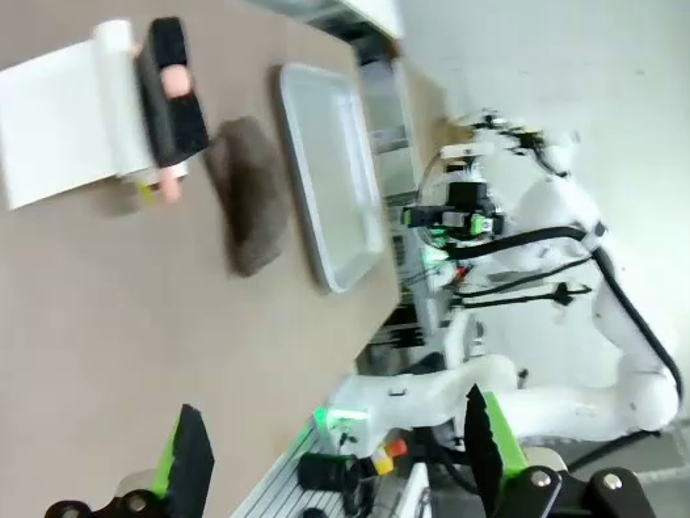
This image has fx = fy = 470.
[INFO] nearest to cam (pixel <425, 105>|pixel <213, 66>): Pixel <213, 66>.
[INFO] nearest to cam (pixel <555, 349>|pixel <416, 382>): Pixel <416, 382>.
[INFO] nearest to cam (pixel <623, 26>|pixel <339, 401>): Pixel <339, 401>.
